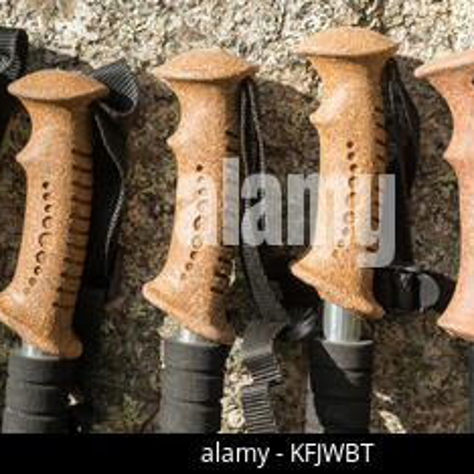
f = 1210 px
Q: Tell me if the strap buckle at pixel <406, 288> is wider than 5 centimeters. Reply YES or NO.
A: NO
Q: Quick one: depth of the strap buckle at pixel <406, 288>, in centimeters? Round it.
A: It's about 56 centimeters away.
